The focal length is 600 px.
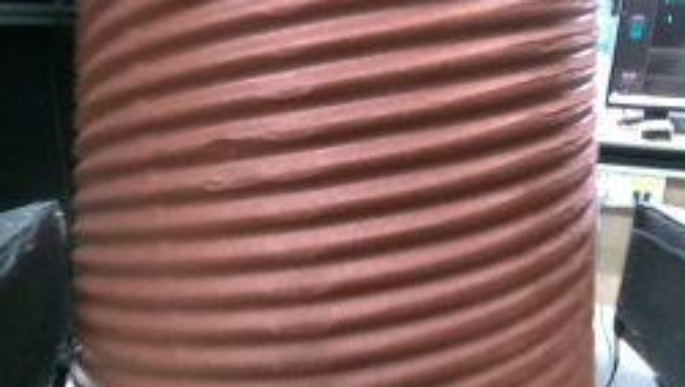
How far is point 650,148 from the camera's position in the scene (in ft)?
3.566

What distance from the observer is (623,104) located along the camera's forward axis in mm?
1743

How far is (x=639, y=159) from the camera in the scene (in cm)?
109.5

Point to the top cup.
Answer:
(331, 181)

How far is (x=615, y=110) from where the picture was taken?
175.3 centimetres

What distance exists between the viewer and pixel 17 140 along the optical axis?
3.888 ft

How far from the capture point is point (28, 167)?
121.8 centimetres
